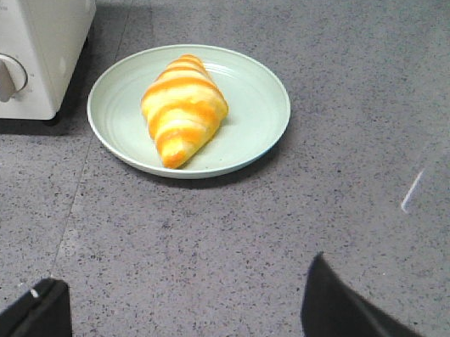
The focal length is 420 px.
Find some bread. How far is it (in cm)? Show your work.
Location: (184, 108)
Edges: (149, 131), (217, 88)
Size in pixels = √((217 - 149)² + (131 - 88)²) = 80 px
Physical size ≈ 7.5 cm
Distance from the camera = focal length · physical size / size in pixels = 420 · 7.5 / 80 = 39.4 cm
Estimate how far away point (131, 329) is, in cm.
29.2
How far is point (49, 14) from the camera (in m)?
0.363
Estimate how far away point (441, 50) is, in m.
0.509
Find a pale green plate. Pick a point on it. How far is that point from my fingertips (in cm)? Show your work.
Where the fingertips would meet: pixel (186, 306), depth ≈ 11.7 cm
Pale green plate: pixel (255, 125), depth ≈ 41.7 cm
Ahead = object depth - fingertip depth = 41.7 - 11.7 = 30.0 cm
Right of the fingertips ≈ 7.6 cm
Down from the fingertips ≈ -9.8 cm
Distance = √(ahead² + right² + down²) = √(30.0² + 7.6² + (-9.8)²) = 32.5 cm
